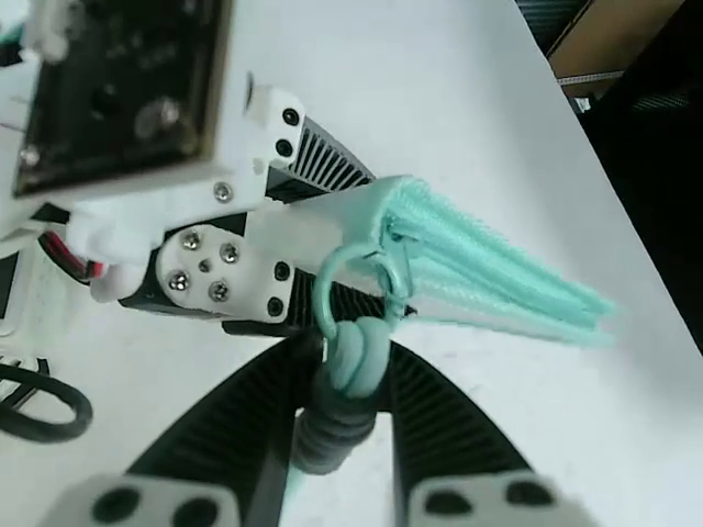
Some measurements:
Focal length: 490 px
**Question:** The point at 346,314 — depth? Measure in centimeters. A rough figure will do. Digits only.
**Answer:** 18

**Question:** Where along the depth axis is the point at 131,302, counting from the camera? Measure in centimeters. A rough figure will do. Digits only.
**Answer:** 14

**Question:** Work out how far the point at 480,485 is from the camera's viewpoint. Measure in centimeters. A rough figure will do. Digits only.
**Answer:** 8

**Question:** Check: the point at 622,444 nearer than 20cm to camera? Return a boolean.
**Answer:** False

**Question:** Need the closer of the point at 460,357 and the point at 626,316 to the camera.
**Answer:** point at 460,357

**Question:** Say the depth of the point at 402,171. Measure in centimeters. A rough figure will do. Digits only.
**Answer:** 45

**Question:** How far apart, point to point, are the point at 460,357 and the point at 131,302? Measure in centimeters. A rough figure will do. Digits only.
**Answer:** 30

